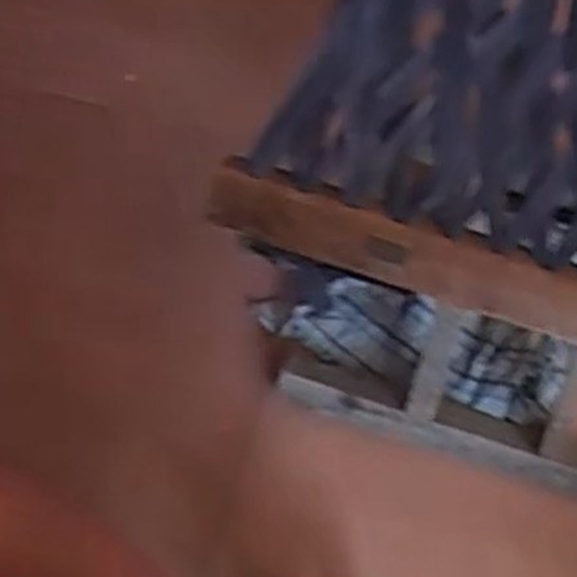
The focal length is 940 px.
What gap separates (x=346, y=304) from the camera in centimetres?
74.1

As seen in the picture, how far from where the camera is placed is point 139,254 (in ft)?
2.531

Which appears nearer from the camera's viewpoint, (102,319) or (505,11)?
(505,11)

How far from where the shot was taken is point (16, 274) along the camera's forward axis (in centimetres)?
78.9

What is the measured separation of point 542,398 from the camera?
2.310ft

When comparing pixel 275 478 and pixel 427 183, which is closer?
pixel 427 183

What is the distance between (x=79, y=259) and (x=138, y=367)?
3.82 inches

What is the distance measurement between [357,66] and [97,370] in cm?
41.7

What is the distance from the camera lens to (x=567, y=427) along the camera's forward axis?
2.125 feet

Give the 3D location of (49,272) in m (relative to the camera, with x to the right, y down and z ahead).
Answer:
(-0.186, -0.010, 0.782)

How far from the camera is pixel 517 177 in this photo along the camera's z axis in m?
0.450

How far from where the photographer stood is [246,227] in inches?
17.75

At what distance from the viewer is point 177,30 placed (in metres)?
0.860

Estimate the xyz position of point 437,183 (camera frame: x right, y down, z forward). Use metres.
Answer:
(0.071, -0.049, 0.448)

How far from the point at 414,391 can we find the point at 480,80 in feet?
0.896

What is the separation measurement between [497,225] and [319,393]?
29.4 centimetres

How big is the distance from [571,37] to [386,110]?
105mm

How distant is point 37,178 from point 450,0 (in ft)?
1.433

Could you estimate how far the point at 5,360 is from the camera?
81.0 cm

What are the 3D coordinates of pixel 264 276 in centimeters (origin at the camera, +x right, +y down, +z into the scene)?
(-1.7, -0.8, 74.6)
